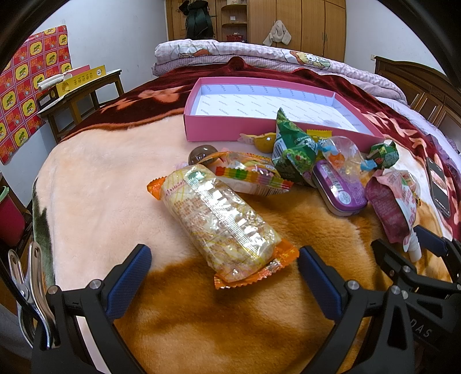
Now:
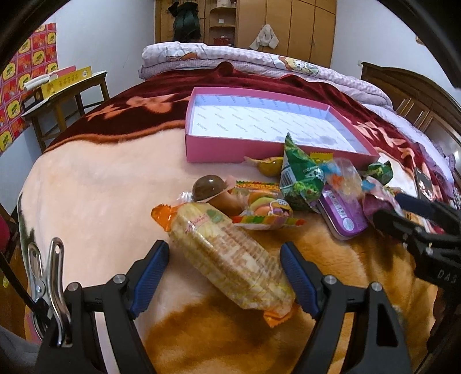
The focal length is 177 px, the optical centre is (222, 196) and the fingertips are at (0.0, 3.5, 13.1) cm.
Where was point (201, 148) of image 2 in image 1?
[199, 127]
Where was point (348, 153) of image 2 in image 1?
[348, 132]
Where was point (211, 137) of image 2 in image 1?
[207, 116]
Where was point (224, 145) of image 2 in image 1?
[219, 122]
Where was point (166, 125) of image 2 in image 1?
[172, 112]
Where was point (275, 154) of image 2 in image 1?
[269, 131]
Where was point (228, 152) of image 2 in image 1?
[224, 130]
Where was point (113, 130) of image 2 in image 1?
[124, 119]
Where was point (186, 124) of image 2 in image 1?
[186, 107]
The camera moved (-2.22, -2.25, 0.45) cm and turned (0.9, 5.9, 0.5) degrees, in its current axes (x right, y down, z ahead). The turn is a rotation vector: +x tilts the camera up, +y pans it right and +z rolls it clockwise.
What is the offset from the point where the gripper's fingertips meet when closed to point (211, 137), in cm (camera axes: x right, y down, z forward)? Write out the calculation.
Same point in image 1: (207, 116)
Lens distortion: small
Corrected for the turn = (207, 116) rotated by (-0.9, -5.9, -0.5) degrees = (188, 118)
Shift in x = 188 - 211 = -23 px
Pixels from centre = 188 - 222 = -34 px
Depth = (focal length · move right - pixels from centre · move ahead) / shift = (177 · (-2.22) - (-34) · 0.45) / (-23) = (-392.94 - (-15.3)) / (-23) = -377.64 / (-23) = 16.4 cm
Right of the camera ≈ -1.1 cm
Down from the camera ≈ -5.7 cm
From the fingertips = (right, down, depth) - fingertips = (-1.1, -5.7, 16.4) - (0.0, 3.5, 13.1) = (-1.1, -9.2, 3.3) cm
Between the fingers? no
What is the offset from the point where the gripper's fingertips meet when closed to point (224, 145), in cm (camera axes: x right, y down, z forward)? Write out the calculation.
Same point in image 1: (219, 122)
Lens distortion: small
Corrected for the turn = (219, 122) rotated by (-0.9, -5.9, -0.5) degrees = (200, 125)
Shift in x = 200 - 224 = -24 px
Pixels from centre = 200 - 222 = -22 px
Depth = (focal length · move right - pixels from centre · move ahead) / shift = (177 · (-2.22) - (-22) · 0.45) / (-24) = (-392.94 - (-9.9)) / (-24) = -383.04 / (-24) = 16.0 cm
Right of the camera ≈ 0.1 cm
Down from the camera ≈ -4.8 cm
From the fingertips = (right, down, depth) - fingertips = (0.1, -4.8, 16.0) - (0.0, 3.5, 13.1) = (0.1, -8.3, 2.9) cm
Between the fingers? no
